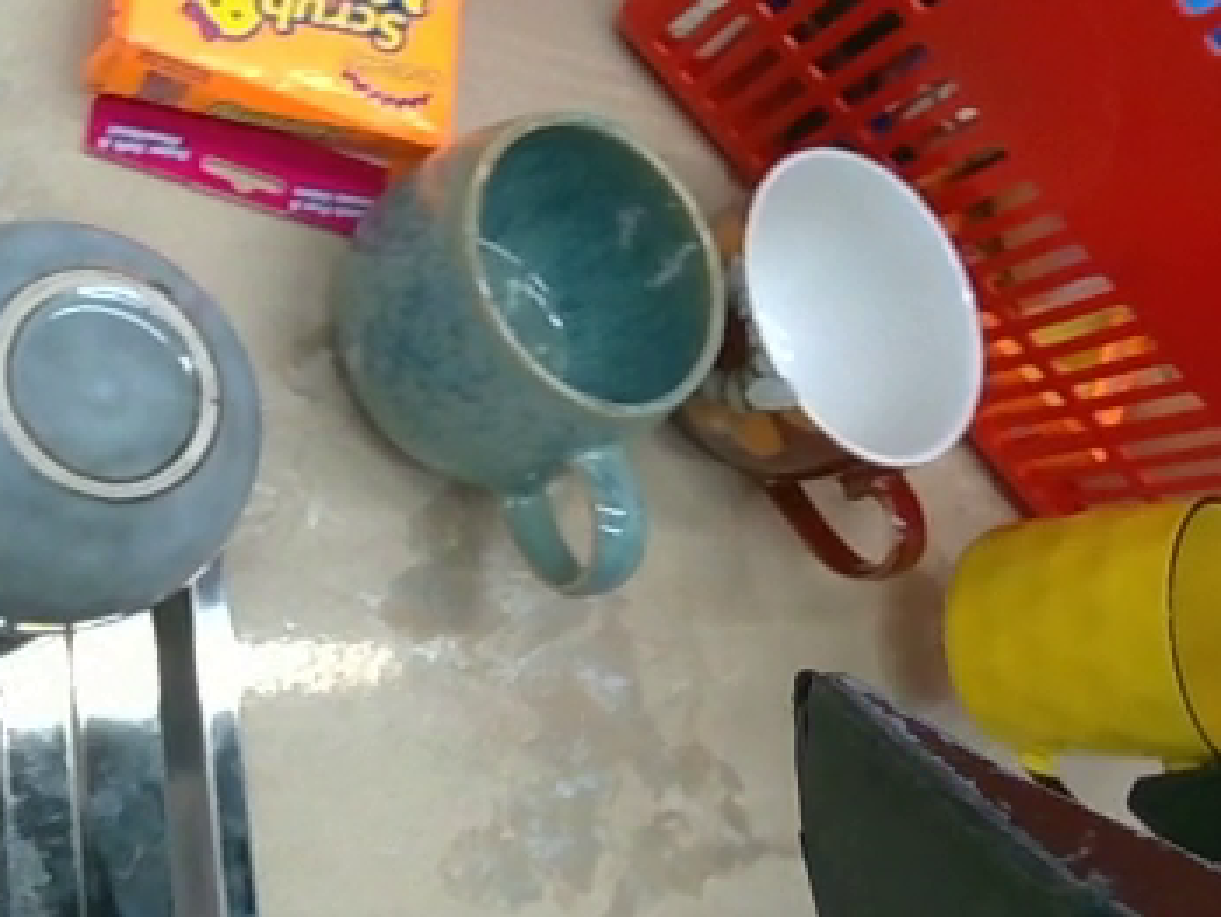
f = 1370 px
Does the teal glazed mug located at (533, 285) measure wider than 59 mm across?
Yes
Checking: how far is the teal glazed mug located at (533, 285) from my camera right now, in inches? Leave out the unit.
18.5
